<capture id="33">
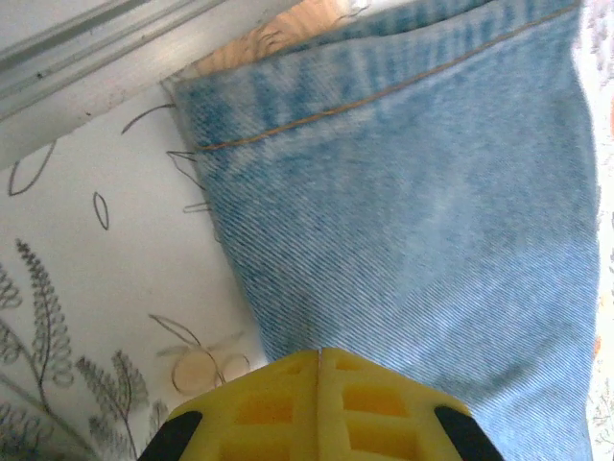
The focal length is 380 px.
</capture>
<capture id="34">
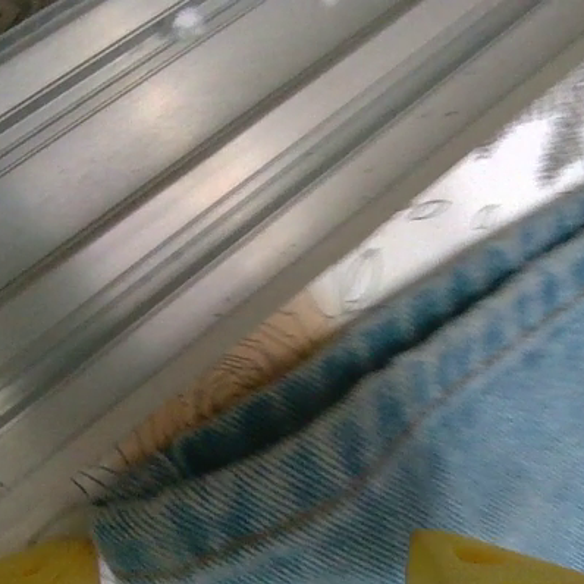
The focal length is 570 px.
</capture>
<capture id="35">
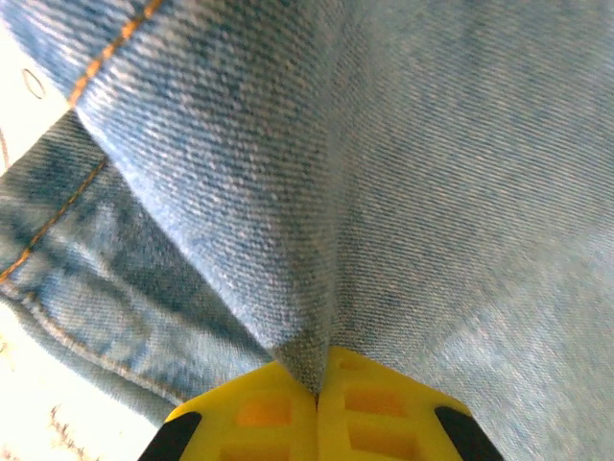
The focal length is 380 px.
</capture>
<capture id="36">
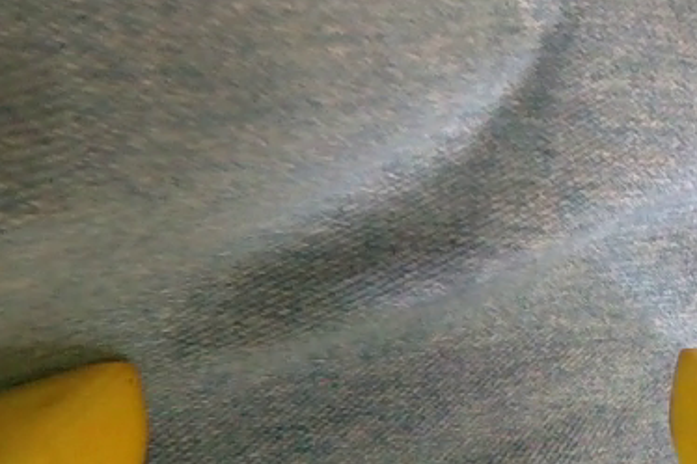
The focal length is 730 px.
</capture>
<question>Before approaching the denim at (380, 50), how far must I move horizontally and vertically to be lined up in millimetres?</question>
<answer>I'd say 3 millimetres to the left and 39 millimetres up.</answer>
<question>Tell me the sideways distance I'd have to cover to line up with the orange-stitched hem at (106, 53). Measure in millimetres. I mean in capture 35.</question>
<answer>Estimate: 31 millimetres to the left.</answer>
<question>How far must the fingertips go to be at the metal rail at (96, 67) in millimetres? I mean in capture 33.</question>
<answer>Something like 81 millimetres.</answer>
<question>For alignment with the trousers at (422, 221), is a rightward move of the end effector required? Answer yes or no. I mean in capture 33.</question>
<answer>Yes.</answer>
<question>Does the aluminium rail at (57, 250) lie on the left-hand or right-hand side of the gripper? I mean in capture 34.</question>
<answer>Easy: left.</answer>
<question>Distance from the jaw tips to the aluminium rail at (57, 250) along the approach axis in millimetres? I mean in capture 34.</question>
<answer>25 millimetres forward.</answer>
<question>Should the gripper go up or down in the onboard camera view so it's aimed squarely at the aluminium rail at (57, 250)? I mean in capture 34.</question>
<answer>Move the hand up.</answer>
